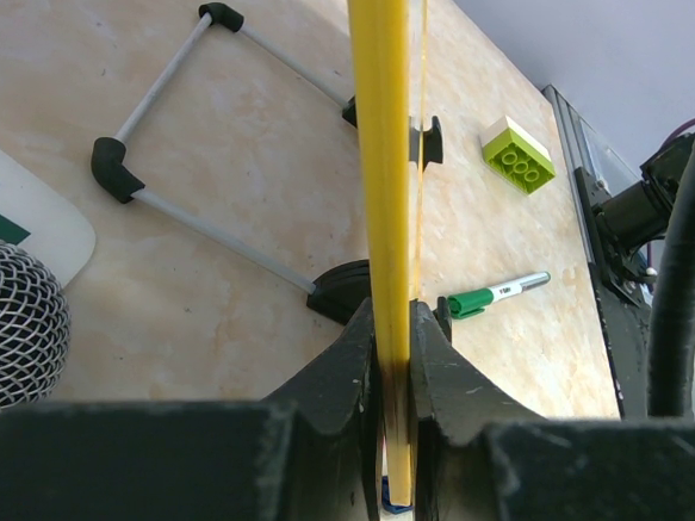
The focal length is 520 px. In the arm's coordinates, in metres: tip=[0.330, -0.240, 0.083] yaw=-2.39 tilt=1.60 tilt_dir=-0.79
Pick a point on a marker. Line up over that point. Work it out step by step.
Marker: pixel (467, 302)
Going straight down, the gripper lands at: (273, 402)
Error right in the picture ≈ 0.109 m
Error up in the picture ≈ 0.094 m
Picture right, in the arm's axes = (cos(yaw), sin(yaw)) = (cos(-2.39), sin(-2.39)) = (-0.731, -0.683)
Picture up, in the arm's axes = (-sin(yaw), cos(yaw)) = (0.683, -0.731)
Move = error right × picture right + error up × picture up = 0.109 × (-0.731, -0.683) + 0.094 × (0.683, -0.731) = (-0.015, -0.143) m
Target = tip + move = (0.330, -0.240) + (-0.015, -0.143) = (0.315, -0.383) m
Distance to move = √((-0.015)² + (-0.143)²) = 0.144 m
Lined up before the move (within 0.02 m)? 0.144 ≥ 0.02, so no
